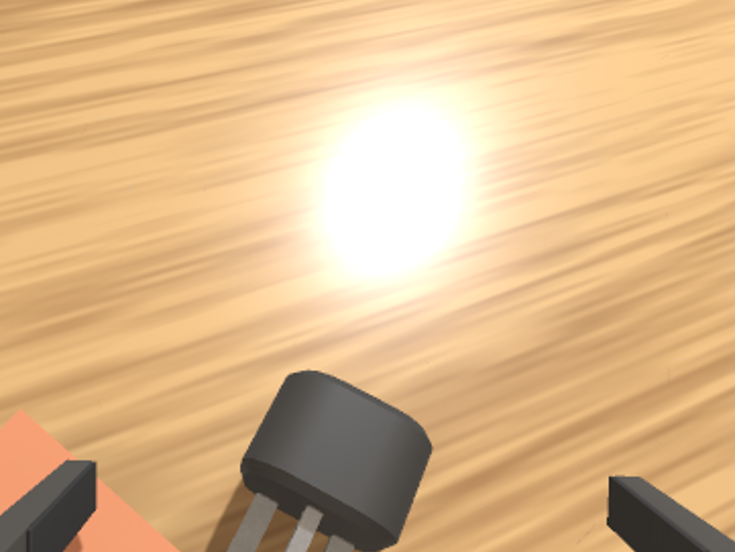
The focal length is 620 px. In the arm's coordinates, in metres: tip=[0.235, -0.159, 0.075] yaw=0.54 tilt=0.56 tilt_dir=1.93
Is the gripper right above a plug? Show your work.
Plug: at (328, 475)
Going straight down, the gripper lands at: (346, 496)
Error right in the image ≈ -0.004 m
Error up in the image ≈ 0.003 m
Image right, in the arm's axes = (cos(yaw), sin(yaw)) = (cos(0.54), sin(0.54)) = (0.858, 0.514)
Image up, in the arm's axes = (-sin(yaw), cos(yaw)) = (-0.514, 0.858)
Move = error right × image right + error up × image up = -0.004 × (0.858, 0.514) + 0.003 × (-0.514, 0.858) = (-0.005, 0.001) m
Goal = tip + move = (0.235, -0.159) + (-0.005, 0.001) = (0.230, -0.158) m
Length of the move = √((-0.005)² + 0.001²) = 0.005 m
Lined up (within 0.02 m)? 0.005 < 0.02, so yes
